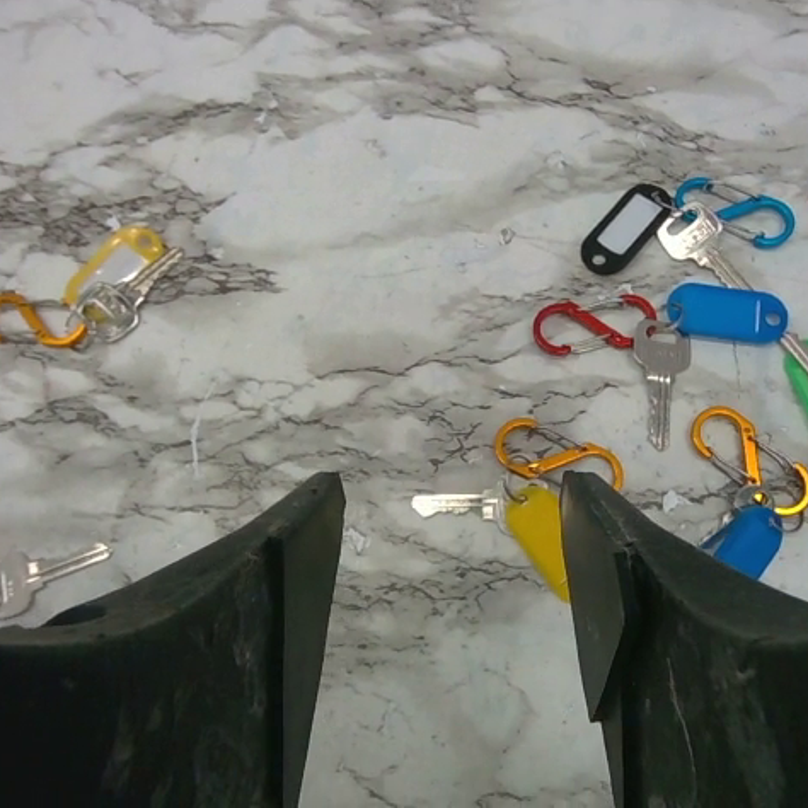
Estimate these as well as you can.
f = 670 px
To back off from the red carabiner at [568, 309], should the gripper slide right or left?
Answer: Left
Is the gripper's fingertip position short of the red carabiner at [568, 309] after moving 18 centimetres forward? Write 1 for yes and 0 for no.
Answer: 0
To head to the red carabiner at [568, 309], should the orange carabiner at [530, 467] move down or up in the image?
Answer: Up
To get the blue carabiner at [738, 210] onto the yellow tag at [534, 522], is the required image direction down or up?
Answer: Down
